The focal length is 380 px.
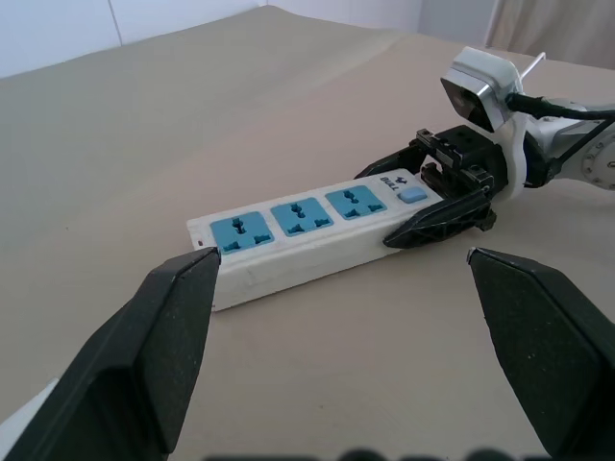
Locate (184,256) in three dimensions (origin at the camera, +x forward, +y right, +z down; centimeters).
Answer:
(9.2, -3.0, 0.6)

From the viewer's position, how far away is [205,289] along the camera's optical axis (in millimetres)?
91

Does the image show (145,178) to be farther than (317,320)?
Yes

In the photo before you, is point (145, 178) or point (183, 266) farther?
point (145, 178)

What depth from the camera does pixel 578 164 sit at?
0.930 ft

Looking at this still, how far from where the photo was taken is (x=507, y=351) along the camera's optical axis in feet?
0.279

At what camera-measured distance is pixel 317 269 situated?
25.6cm

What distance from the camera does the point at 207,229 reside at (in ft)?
0.826

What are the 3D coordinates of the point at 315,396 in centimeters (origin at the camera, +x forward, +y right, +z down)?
(20.6, 0.4, 8.9)

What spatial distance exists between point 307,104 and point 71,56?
0.395m

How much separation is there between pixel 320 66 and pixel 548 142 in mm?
401

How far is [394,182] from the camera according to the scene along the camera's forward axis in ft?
0.957

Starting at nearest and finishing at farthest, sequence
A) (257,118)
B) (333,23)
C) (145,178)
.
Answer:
1. (145,178)
2. (257,118)
3. (333,23)

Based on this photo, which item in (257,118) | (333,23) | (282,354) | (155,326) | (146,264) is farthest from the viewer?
(333,23)

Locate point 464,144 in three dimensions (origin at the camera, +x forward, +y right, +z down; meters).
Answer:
(0.270, 0.112, -0.062)

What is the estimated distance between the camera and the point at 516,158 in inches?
10.23

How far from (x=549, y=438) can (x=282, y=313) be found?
7.28 inches

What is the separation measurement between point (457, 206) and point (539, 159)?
0.080 m

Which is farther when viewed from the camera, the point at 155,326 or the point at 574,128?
the point at 574,128

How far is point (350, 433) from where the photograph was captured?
0.192 meters

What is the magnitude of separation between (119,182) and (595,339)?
0.366 metres

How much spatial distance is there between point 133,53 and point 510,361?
72.5cm

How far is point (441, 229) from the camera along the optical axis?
10.23 inches
